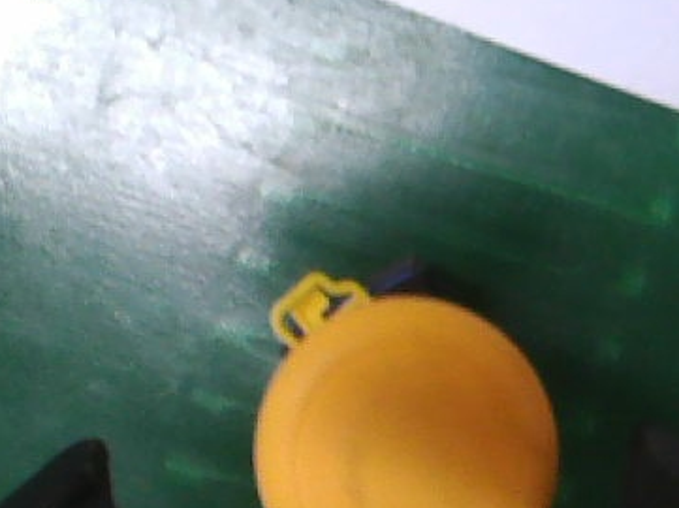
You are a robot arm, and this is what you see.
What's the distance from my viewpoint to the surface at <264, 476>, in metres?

I'd estimate 0.127 m.

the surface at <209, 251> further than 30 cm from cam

No

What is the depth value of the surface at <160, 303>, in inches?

About 7.4 in.

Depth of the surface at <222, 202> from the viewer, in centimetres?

Approximately 18.8 cm.

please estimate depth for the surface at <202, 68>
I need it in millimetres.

Close to 187 mm.

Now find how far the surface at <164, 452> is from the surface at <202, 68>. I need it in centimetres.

Approximately 7.8 cm.

